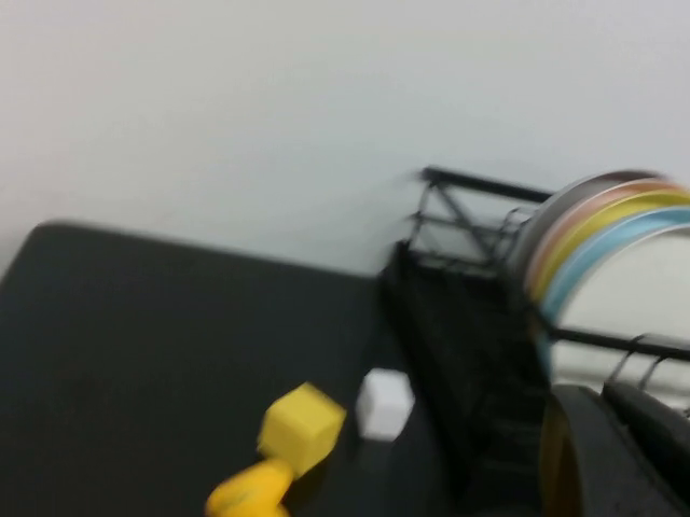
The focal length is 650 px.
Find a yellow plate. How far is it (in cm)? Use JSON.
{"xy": [652, 199], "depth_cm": 53.7}
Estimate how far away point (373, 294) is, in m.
0.680
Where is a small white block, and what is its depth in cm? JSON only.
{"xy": [386, 399], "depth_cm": 47.1}
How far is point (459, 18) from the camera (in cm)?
60.0
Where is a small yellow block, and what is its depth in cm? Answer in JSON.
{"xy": [303, 422], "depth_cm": 41.6}
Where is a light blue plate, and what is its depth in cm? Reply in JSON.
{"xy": [626, 231], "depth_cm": 50.8}
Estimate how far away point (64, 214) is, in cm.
64.2
